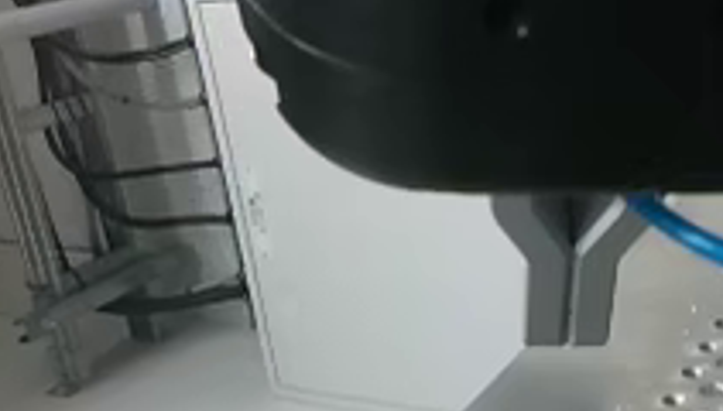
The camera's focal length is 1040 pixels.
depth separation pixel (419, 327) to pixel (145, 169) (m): 0.47
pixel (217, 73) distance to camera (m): 1.66
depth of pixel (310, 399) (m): 1.80
